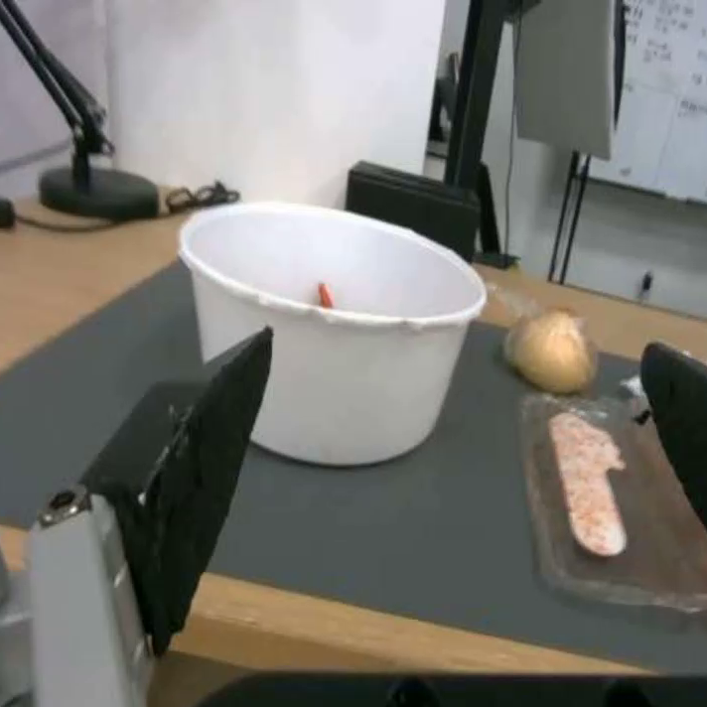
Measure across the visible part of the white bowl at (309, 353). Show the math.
True size ≈ 21.5 cm
Edges: (282, 454), (347, 213)
Apparent size = √((347 − 282)² + (454 − 213)²) = 250 px
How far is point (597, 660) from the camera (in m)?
0.258
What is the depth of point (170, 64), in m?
0.803
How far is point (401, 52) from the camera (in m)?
0.786
